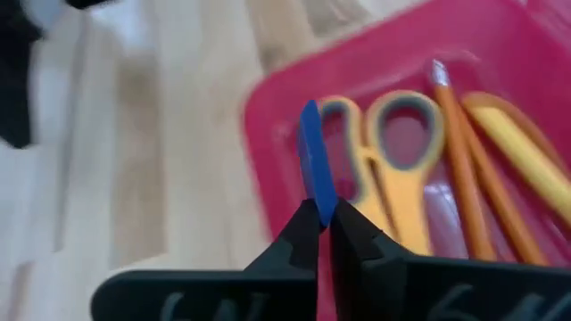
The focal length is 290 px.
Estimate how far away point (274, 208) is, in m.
0.173
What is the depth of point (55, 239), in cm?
22.1
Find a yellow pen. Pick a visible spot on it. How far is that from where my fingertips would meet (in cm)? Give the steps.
Where the fingertips would meet: pixel (313, 210), depth ≈ 10.9 cm
Yellow pen: pixel (527, 152), depth ≈ 13.2 cm
Forward = object depth - fingertip depth = 13.2 - 10.9 = 2.3 cm
Right of the fingertips ≈ 10.2 cm
Down from the fingertips ≈ -2.3 cm
Total distance = √(forward² + right² + down²) = √(2.3² + 10.2² + (-2.3)²) = 10.7 cm
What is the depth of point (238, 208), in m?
0.183
